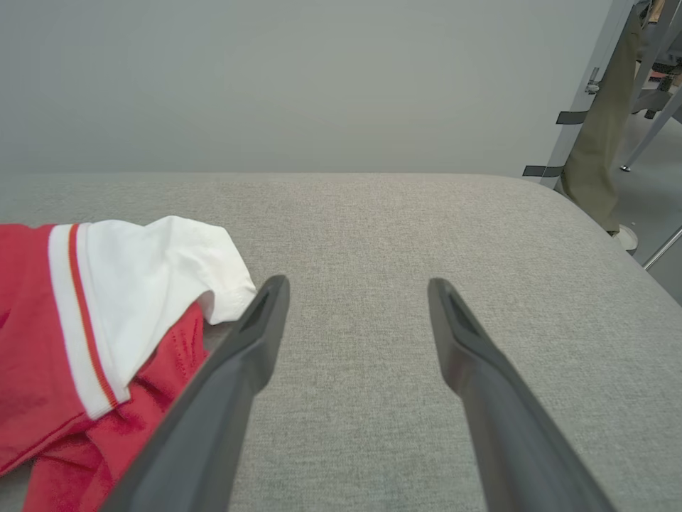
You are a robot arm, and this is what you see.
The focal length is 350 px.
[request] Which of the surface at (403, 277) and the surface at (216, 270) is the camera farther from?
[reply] surface at (403, 277)
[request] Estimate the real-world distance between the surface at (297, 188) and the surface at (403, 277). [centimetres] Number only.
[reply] 17.4
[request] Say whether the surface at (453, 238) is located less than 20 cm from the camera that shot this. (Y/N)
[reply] N
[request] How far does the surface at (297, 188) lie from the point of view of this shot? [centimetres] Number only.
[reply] 37.9
